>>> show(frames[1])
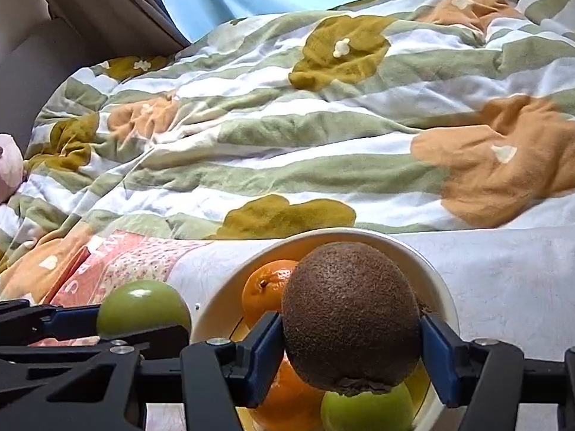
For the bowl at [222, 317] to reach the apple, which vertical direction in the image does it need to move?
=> Down
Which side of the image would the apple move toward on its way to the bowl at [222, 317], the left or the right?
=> Left
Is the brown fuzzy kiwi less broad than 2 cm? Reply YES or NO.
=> NO
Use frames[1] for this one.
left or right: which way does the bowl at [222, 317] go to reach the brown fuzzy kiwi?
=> Right
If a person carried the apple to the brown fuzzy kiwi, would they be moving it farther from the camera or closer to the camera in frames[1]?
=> Closer
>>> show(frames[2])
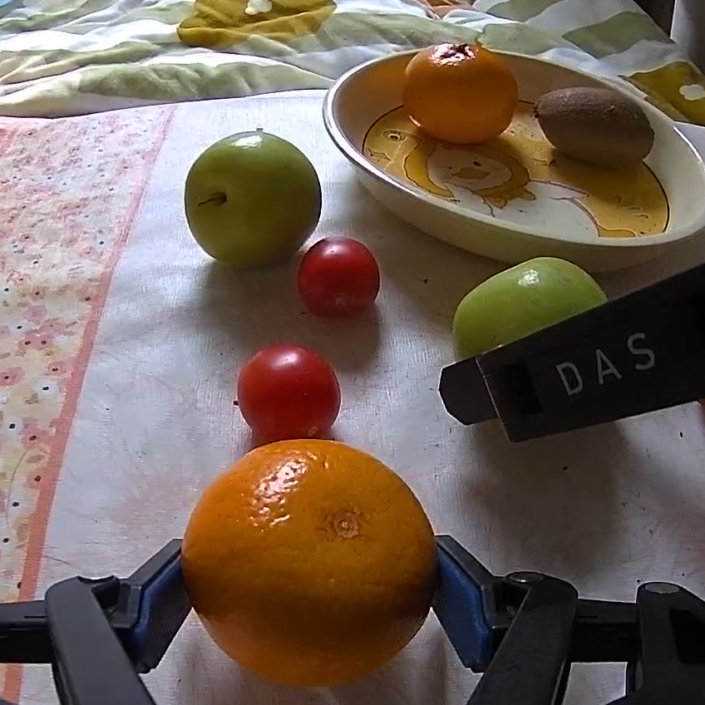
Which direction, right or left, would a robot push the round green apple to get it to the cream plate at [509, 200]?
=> Right
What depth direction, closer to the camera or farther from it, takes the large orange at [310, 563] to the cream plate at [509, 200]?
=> Farther
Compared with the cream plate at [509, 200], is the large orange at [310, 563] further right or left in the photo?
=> Left
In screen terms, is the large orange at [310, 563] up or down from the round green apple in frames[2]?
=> Down
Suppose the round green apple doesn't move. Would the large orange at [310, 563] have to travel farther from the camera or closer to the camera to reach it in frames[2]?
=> Farther
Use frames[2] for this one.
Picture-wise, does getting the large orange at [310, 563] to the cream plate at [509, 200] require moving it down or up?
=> Up
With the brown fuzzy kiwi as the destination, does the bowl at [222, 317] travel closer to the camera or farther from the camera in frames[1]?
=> Closer
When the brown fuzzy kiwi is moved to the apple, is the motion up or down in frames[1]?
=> Down
